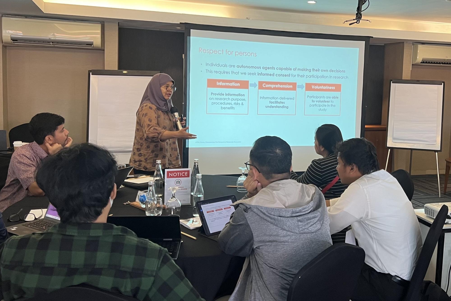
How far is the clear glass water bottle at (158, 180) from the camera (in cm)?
237.9
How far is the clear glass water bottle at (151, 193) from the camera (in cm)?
199.6
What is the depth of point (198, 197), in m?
2.268
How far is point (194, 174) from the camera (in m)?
2.404
